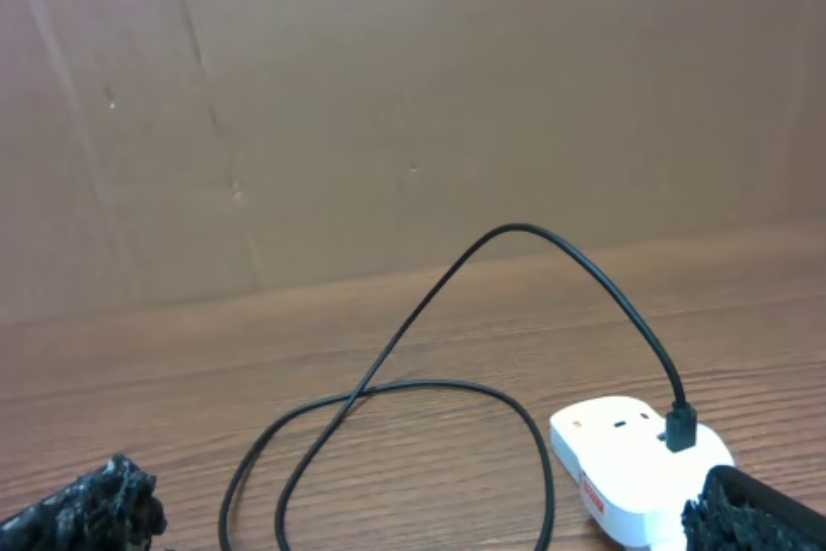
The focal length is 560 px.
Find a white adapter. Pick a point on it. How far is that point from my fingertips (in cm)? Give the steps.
Where the fingertips would meet: at (430, 492), depth ≈ 9.5 cm
White adapter: at (639, 479), depth ≈ 26.0 cm
Ahead = object depth − fingertip depth = 26.0 − 9.5 = 16.5 cm
Right of the fingertips ≈ 9.8 cm
Down from the fingertips ≈ 5.5 cm
Straight-line distance = √(ahead² + right² + down²) = √(16.5² + 9.8² + 5.5²) = 20.0 cm
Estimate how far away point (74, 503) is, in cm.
7.6
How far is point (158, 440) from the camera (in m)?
0.416
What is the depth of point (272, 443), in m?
0.397
